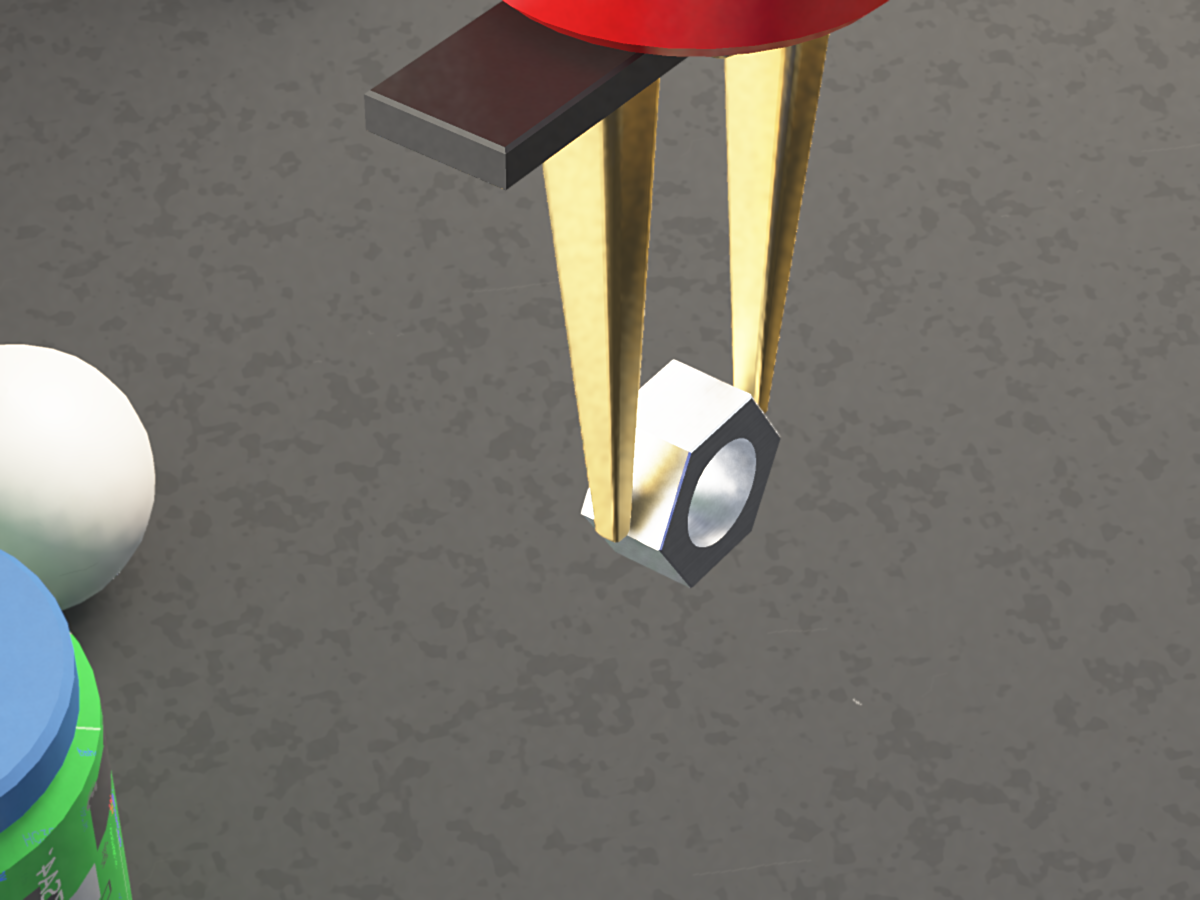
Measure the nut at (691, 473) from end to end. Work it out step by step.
True span ≈ 2.8 cm
Edges: (660, 573), (720, 381)
Apparent span = √((720 - 660)² + (573 - 381)²) = 201 px
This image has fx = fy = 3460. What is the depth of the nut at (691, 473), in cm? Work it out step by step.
Depth = focal length × true span / apparent span = 3460 × 2.8 / 201 = 48.2 cm
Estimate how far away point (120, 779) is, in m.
0.829
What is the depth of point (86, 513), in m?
0.820
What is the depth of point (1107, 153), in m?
0.971
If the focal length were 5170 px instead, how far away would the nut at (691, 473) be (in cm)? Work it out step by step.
Depth = focal length × true span / apparent span = 5170 × 2.8 / 201 = 72.0 cm
